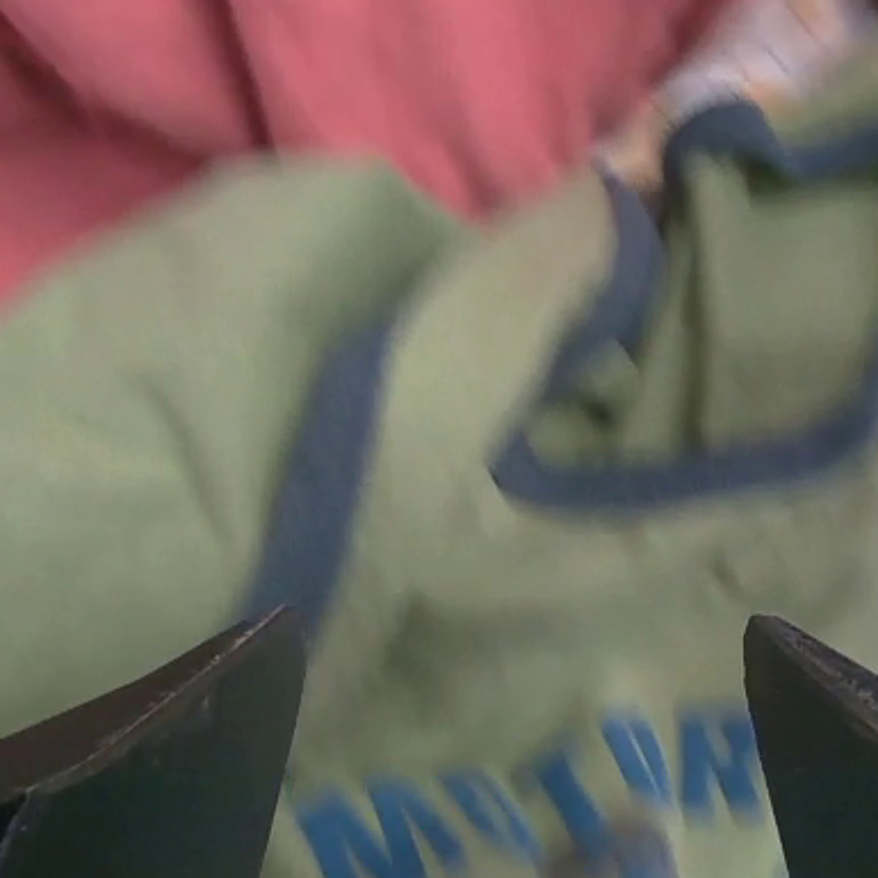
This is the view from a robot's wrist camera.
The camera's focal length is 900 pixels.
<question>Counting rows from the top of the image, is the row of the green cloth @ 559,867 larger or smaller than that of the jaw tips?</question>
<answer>larger</answer>
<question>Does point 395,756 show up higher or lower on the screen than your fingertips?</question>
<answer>lower</answer>
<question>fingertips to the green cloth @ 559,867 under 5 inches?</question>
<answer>yep</answer>
